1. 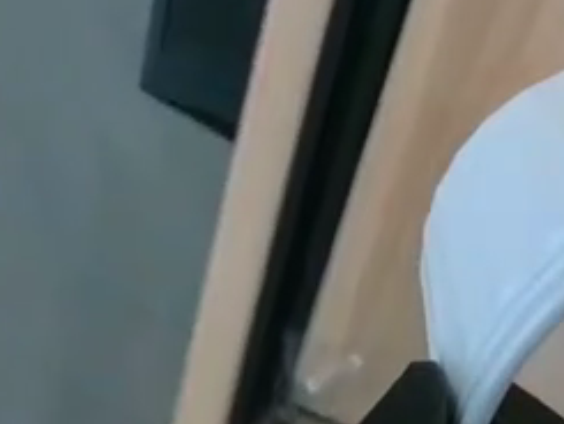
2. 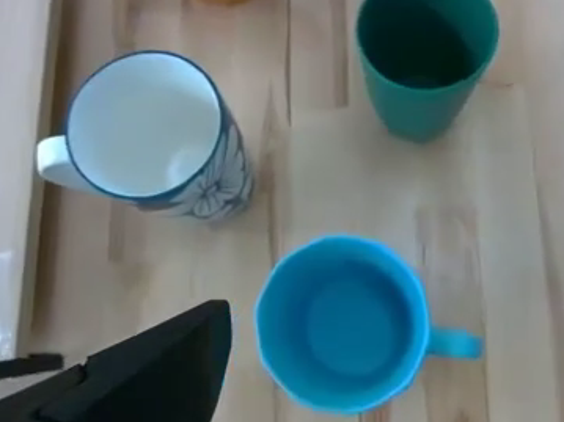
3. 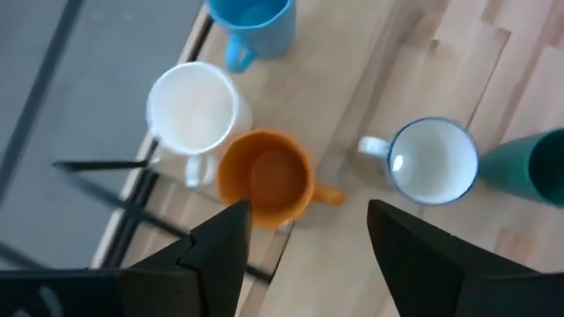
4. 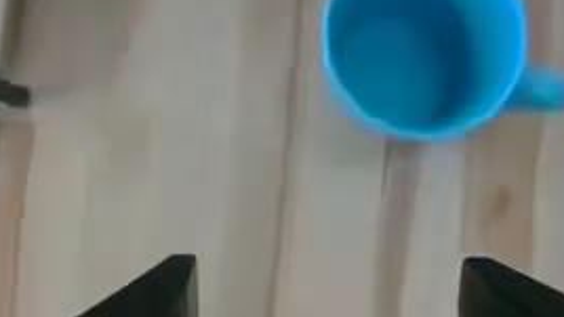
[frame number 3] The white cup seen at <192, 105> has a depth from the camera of 0.266m.
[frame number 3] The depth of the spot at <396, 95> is 0.379m.
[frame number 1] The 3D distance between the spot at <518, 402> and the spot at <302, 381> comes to 0.129m.
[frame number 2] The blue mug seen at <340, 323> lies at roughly 0.336m from the camera.
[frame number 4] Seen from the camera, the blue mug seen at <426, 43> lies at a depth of 0.380m.
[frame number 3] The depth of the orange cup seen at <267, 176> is 0.319m.
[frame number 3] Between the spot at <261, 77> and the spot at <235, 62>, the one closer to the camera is the spot at <235, 62>.
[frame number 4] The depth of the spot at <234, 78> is 0.385m.
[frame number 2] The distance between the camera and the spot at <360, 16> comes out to 0.281m.
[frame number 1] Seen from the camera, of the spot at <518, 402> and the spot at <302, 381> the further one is the spot at <302, 381>.
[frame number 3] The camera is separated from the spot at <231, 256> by 0.080m.
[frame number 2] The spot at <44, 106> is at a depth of 0.375m.
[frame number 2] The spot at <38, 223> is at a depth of 0.361m.
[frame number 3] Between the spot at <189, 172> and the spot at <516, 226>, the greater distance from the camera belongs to the spot at <516, 226>.
